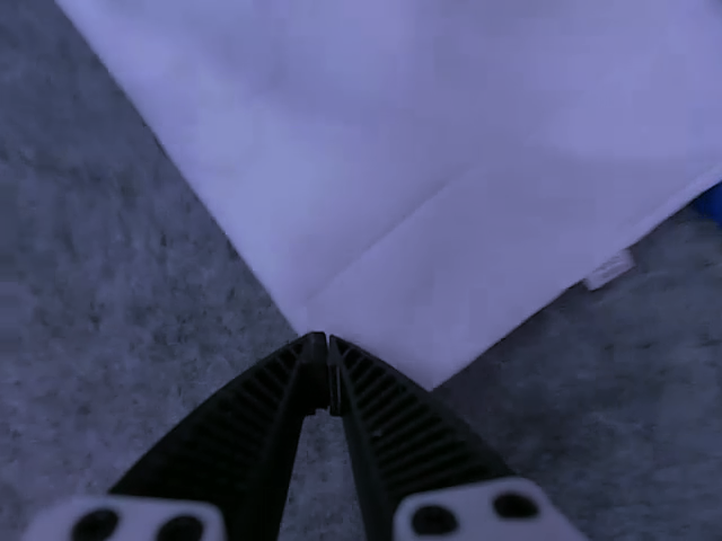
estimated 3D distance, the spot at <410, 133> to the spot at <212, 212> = 7 centimeters
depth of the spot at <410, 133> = 16 centimeters
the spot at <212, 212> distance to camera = 17 centimeters
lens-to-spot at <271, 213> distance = 16 centimeters
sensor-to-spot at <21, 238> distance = 16 centimeters
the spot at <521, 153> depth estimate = 16 centimeters
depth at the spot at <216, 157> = 16 centimeters
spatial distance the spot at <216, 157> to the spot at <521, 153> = 10 centimeters
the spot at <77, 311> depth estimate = 17 centimeters
